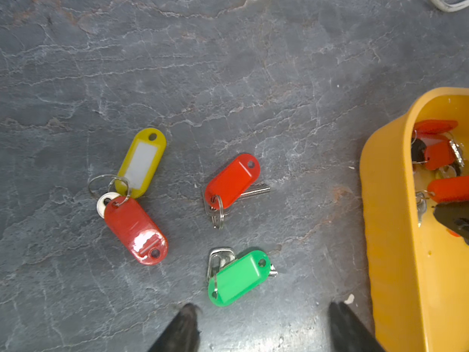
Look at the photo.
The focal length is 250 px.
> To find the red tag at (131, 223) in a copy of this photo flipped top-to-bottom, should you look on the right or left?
left
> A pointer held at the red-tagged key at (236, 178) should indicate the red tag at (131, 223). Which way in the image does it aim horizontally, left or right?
left
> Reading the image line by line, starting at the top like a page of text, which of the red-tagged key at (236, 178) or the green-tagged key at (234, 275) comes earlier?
the red-tagged key
